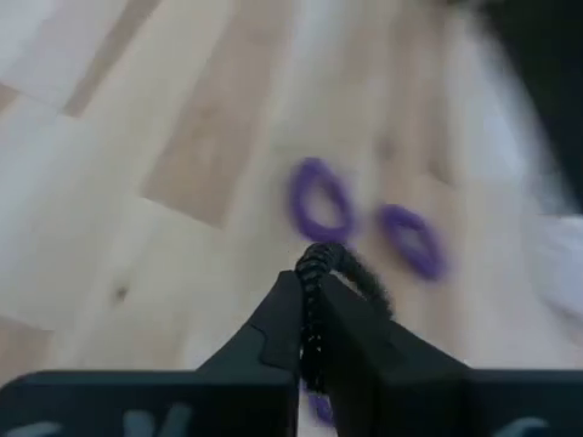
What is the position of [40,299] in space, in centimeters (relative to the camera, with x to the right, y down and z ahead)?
(-10.1, 3.3, 15.3)

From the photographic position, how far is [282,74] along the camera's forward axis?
10.60 inches

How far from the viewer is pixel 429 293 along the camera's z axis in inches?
9.78

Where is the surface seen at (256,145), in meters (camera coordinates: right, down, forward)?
(-0.021, -0.044, 0.235)

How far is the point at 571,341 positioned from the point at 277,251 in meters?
0.232

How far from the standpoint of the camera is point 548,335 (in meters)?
0.282

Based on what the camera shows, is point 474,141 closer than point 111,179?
No

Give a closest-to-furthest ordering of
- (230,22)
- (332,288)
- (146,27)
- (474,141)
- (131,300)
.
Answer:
(332,288) → (131,300) → (146,27) → (230,22) → (474,141)

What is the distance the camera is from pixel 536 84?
0.124 m

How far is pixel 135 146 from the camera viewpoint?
0.199 metres

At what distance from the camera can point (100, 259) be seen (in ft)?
0.556

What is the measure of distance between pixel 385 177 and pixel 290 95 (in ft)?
0.279

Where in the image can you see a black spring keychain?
(333,267)

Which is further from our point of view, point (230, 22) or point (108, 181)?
point (230, 22)

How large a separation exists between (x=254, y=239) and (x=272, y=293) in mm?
118

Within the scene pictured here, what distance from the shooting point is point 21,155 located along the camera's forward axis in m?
0.171

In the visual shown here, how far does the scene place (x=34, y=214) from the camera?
0.540 ft

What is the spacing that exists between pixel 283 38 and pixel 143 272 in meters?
0.200
